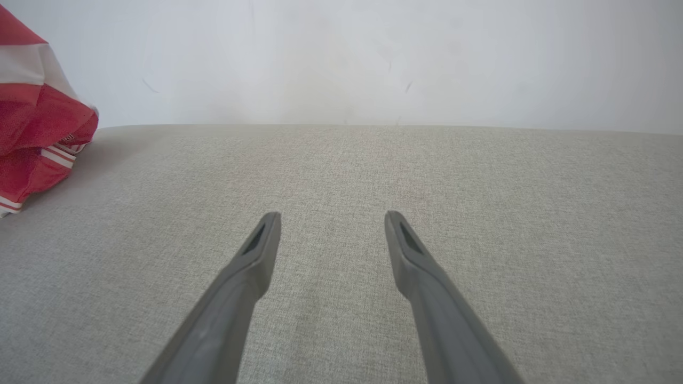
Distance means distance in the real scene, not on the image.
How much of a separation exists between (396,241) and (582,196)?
20.2 cm

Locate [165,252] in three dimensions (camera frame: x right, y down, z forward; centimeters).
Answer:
(-12.9, 4.6, 19.2)

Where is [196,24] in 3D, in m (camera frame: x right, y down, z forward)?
(-0.252, -0.293, 0.450)

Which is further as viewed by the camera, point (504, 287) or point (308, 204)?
point (308, 204)

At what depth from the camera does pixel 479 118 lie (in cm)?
44.1

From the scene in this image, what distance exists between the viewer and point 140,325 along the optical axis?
154mm

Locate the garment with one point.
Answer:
[37,122]

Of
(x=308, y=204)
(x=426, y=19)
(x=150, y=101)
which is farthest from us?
(x=150, y=101)

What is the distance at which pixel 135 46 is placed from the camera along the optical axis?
0.50 m

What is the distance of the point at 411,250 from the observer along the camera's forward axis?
8.5 cm

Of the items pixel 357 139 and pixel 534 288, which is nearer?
pixel 534 288

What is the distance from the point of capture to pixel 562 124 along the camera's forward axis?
1.363ft

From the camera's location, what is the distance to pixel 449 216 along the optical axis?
193mm

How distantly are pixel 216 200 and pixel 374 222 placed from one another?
0.14m

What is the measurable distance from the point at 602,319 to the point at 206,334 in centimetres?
18.9

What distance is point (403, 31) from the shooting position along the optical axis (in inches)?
15.31

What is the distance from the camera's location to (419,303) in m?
0.07

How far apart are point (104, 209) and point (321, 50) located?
1.211ft
